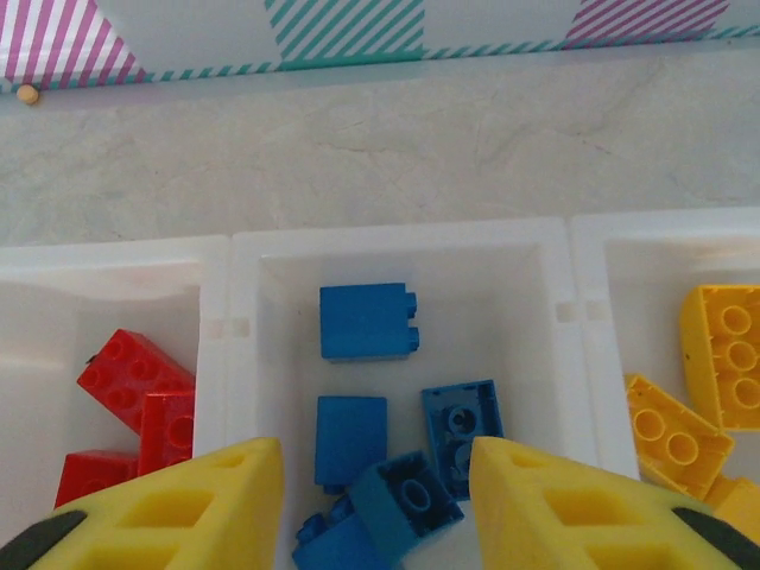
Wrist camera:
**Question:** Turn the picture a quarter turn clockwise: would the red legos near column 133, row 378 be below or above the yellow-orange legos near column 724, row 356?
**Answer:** above

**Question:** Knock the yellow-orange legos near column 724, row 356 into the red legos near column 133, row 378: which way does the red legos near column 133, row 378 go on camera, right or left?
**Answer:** left

